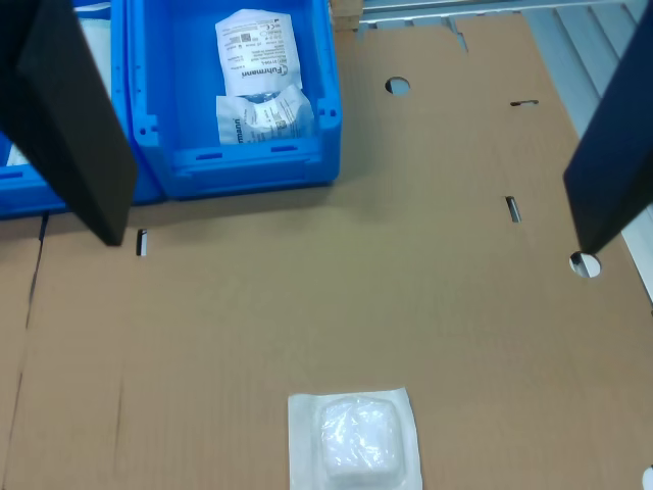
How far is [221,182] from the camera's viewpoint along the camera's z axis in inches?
20.68

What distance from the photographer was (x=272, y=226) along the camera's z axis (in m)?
0.534

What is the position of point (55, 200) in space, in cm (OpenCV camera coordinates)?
(-22.3, -3.5, 51.8)

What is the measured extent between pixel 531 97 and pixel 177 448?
0.451 metres

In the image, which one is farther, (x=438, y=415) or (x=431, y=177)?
(x=431, y=177)

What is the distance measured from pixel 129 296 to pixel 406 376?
0.732 ft

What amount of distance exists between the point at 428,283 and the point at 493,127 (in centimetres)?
18.6

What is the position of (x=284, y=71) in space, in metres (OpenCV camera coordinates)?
(-0.041, -0.154, 0.568)

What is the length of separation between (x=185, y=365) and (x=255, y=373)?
5.2 centimetres

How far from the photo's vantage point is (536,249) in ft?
1.701

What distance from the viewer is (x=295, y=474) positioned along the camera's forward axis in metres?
0.418

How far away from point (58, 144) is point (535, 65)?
625 millimetres

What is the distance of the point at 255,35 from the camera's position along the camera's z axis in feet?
1.893

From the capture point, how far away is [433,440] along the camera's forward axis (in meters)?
0.433

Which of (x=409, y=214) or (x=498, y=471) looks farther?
(x=409, y=214)

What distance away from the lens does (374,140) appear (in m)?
0.588

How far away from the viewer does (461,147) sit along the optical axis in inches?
22.90

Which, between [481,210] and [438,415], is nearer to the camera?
[438,415]

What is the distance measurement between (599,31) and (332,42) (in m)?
0.354

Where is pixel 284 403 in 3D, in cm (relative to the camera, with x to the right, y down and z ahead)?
(-3.2, 11.4, 44.7)

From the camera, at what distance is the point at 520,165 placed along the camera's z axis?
1.866 feet

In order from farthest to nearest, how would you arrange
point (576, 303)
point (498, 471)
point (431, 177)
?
point (431, 177) > point (576, 303) > point (498, 471)

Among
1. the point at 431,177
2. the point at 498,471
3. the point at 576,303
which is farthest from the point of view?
the point at 431,177
